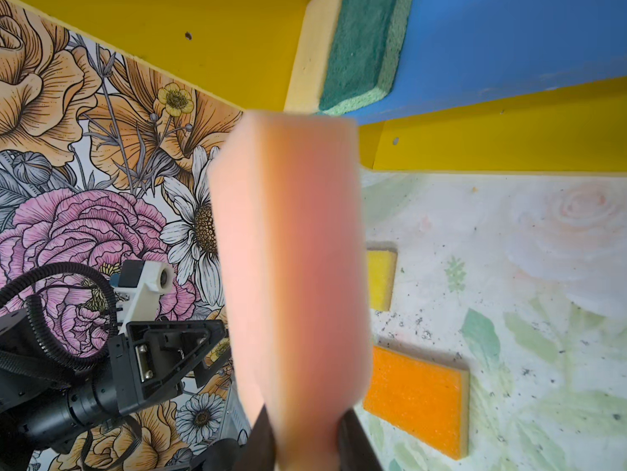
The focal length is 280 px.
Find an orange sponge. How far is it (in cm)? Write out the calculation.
Location: (419, 391)
Endpoints: (411, 434), (431, 363)
Size in pixels = √((431 − 411)² + (434 − 363)²) = 74 px
True size ≈ 7.0 cm
Depth = focal length × true size ÷ size in pixels = 280 × 7.0 ÷ 74 = 26.5 cm
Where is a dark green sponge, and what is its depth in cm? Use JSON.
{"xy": [377, 1], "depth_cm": 21.2}
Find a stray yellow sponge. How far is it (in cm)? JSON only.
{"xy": [382, 259], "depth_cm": 35.3}
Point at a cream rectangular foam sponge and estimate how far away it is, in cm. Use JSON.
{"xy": [284, 171], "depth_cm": 6.6}
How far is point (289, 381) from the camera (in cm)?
6.9
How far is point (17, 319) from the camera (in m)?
0.251
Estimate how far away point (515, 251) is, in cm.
25.1
